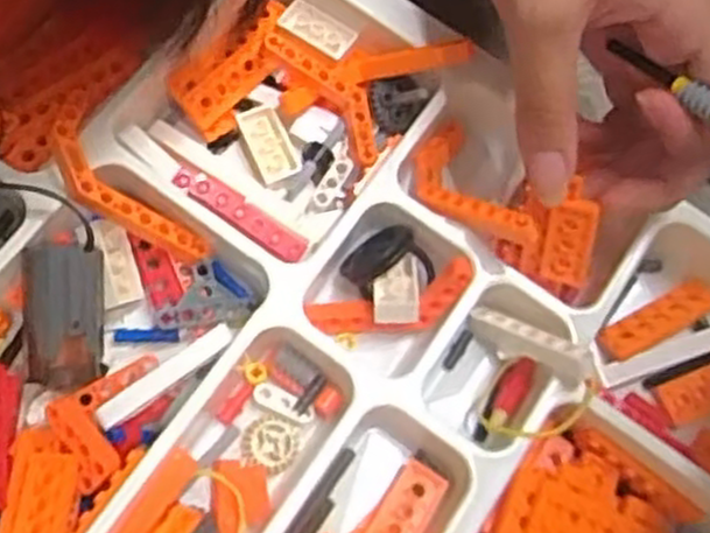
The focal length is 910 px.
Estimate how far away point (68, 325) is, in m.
0.310
